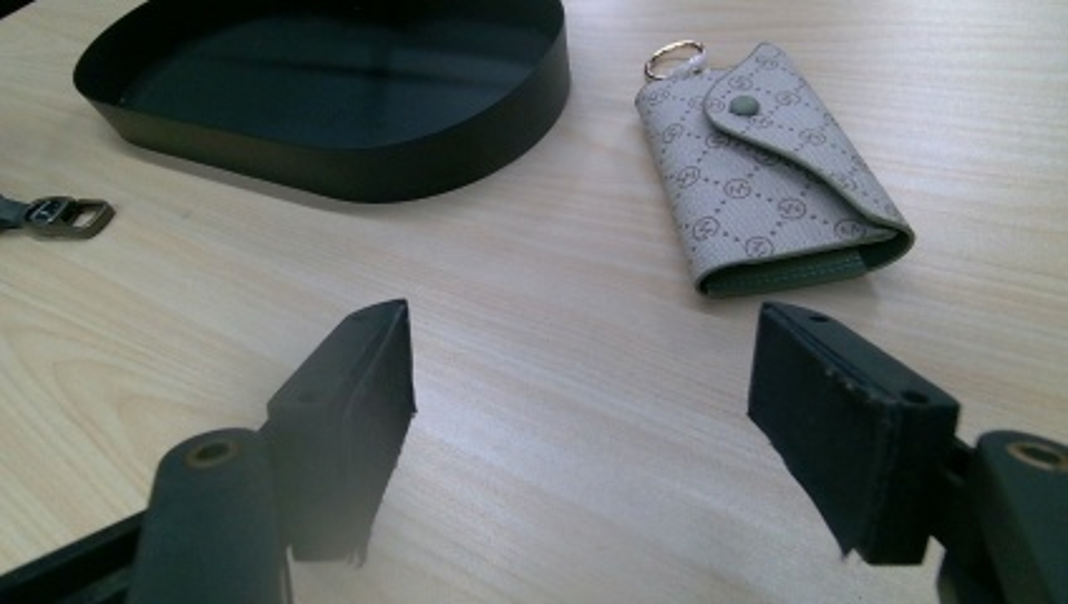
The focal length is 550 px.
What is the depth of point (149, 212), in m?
0.26
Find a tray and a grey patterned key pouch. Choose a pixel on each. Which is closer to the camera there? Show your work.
Tray: pixel (361, 101), depth: about 28.6 cm
Grey patterned key pouch: pixel (787, 217), depth: about 17.2 cm
Comparison: 17.2 < 28.6
Answer: grey patterned key pouch
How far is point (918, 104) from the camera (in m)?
0.22
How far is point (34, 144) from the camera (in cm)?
32.1
